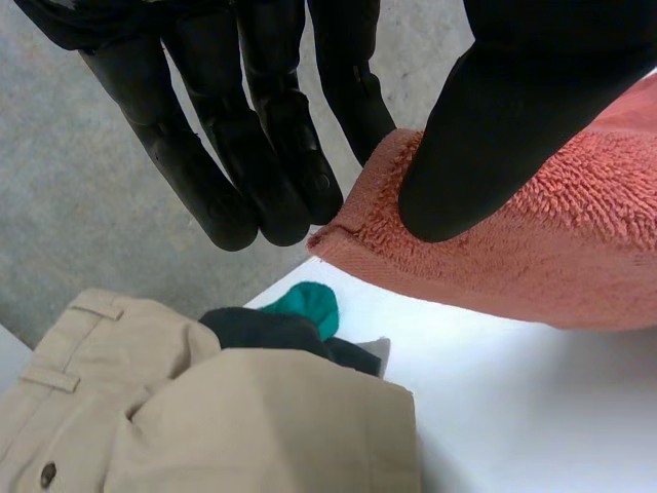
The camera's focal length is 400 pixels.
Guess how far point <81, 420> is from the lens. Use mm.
307
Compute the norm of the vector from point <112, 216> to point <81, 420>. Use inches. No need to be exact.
14
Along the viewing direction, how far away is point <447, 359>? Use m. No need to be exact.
0.38
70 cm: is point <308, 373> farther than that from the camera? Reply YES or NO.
NO
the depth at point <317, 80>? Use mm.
629
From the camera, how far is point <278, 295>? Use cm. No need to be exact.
66
